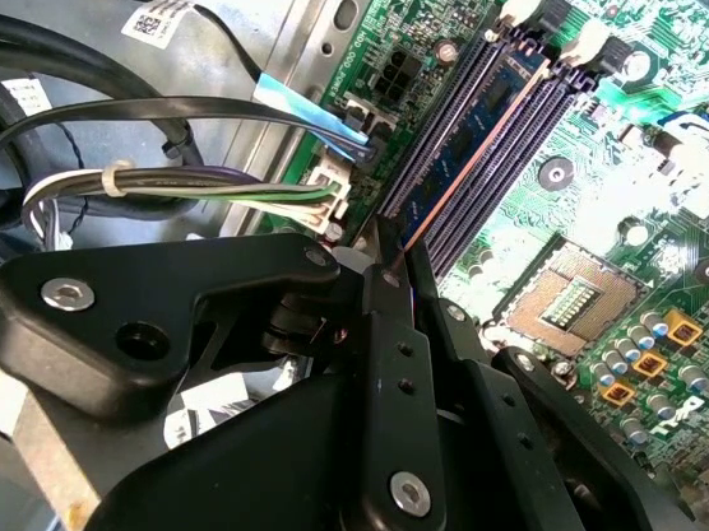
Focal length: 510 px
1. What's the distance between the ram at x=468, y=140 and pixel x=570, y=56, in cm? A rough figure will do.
4 centimetres
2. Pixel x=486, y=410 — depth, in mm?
85 millimetres
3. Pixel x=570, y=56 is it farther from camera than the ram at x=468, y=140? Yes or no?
No
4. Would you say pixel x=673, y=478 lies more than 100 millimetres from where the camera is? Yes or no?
Yes
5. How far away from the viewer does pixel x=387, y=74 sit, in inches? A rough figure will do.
6 inches
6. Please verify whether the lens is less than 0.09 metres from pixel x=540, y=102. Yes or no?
No
